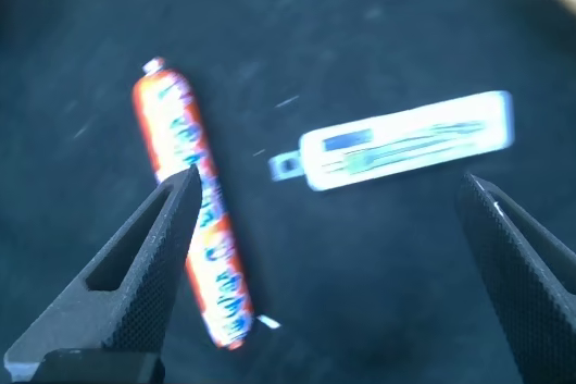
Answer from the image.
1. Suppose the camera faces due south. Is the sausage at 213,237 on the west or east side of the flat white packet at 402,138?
east
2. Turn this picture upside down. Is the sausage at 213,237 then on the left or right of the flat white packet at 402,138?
right
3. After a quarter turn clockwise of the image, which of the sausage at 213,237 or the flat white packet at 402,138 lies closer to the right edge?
the flat white packet
